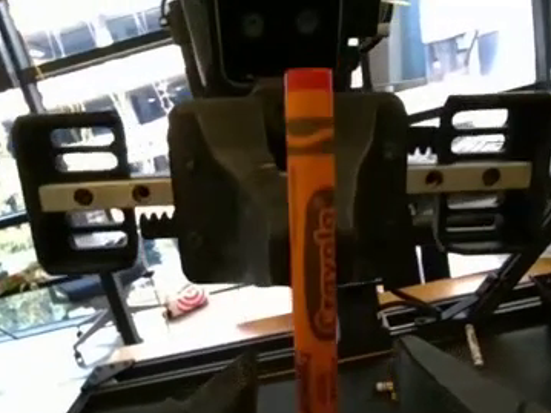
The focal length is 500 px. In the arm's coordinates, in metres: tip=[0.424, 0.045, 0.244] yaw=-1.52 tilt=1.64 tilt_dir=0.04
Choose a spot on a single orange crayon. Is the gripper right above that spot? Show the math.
Single orange crayon: pixel (309, 301)
Where the gripper would land: (314, 361)
Offset right in the picture: about 0.002 m
Offset up in the picture: about -0.009 m (measured in the arm's xy plane; from this camera angle, the point appears above the landing spot)
Picture right, in the arm's axes = (cos(yaw), sin(yaw)) = (cos(-1.52), sin(-1.52)) = (0.051, -0.999)
Picture up, in the arm's axes = (-sin(yaw), cos(yaw)) = (0.999, 0.051)
Move = offset right * picture right + offset up * picture up = 0.002 * (0.051, -0.999) + (-0.009) * (0.999, 0.051) = (-0.009, -0.002) m
Goal = tip + move = (0.424, 0.045) + (-0.009, -0.002) = (0.415, 0.043) m
Length of the move = sqrt((-0.009)^2 + (-0.002)^2) = 0.009 m
Lined up (within 0.02 m)? 0.009 < 0.02, so yes
